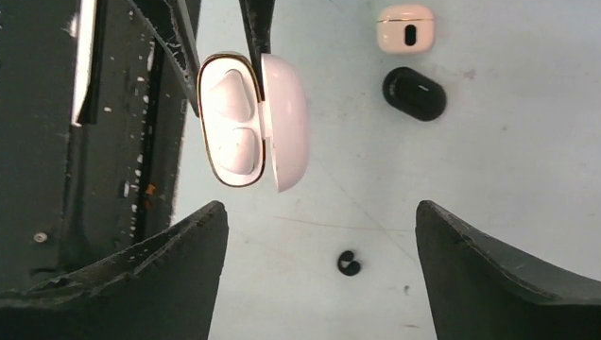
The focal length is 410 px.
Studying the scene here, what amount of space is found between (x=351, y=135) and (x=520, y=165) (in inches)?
7.70

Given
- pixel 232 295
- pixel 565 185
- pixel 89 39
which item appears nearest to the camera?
pixel 89 39

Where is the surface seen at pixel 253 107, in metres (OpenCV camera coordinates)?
(-0.018, -0.024, 0.157)

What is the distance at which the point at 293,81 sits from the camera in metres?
0.142

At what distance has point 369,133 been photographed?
0.400 meters

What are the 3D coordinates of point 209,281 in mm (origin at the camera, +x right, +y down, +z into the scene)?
(-28, 35, 128)

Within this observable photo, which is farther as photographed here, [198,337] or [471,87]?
[471,87]

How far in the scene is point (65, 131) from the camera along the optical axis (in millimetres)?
357

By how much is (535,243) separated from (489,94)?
7.30 inches

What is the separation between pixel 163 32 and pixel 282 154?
5.9 centimetres

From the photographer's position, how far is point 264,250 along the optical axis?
1.349ft

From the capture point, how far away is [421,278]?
44.4 centimetres

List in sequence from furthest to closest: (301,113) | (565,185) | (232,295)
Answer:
(565,185) > (232,295) > (301,113)

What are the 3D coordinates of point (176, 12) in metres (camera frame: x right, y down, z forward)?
(-0.042, -0.053, 0.139)

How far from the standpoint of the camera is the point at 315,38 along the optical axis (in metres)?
0.373

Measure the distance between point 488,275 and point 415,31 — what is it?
1.060ft

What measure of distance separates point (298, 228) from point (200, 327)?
0.958ft

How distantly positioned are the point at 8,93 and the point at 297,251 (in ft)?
0.949

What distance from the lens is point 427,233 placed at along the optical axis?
0.130m

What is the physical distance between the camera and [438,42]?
389 mm

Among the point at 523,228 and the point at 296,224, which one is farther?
the point at 523,228

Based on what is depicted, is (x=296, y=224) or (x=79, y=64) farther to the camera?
(x=296, y=224)

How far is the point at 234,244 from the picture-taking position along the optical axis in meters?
0.405
